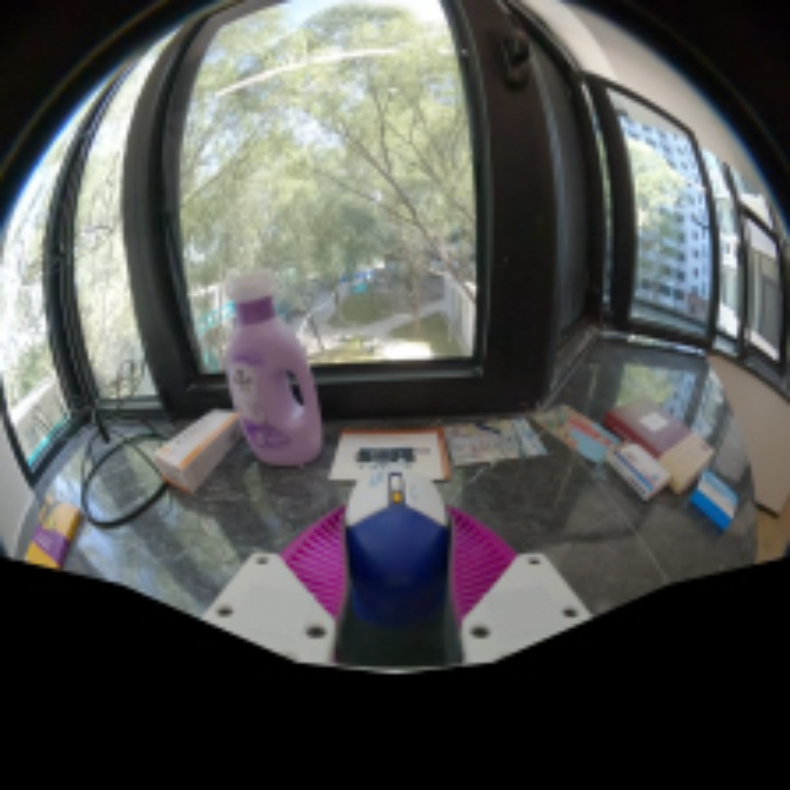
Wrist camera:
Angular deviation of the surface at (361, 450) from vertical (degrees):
89
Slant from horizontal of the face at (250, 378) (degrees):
88
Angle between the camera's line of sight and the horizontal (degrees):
28
